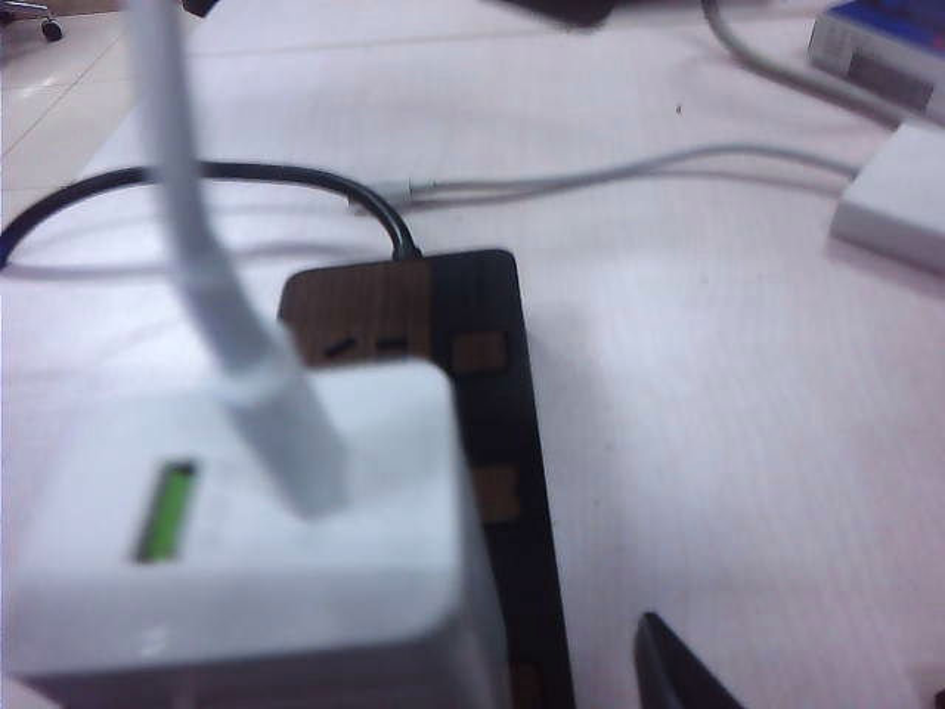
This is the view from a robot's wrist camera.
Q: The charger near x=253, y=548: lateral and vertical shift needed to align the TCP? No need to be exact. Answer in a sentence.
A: Relative to where the gripper currently aims, the charger near x=253, y=548 lies 1 inch to the left and 1 inch up.
